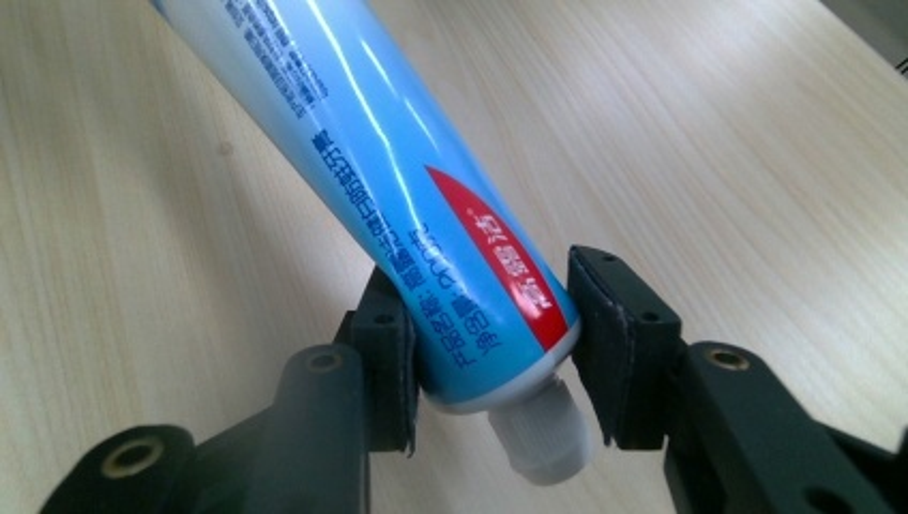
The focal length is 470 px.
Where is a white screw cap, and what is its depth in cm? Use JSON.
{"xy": [545, 427], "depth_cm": 8.6}
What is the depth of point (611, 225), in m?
0.204
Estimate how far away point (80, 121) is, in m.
0.170
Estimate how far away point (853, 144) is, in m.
0.278
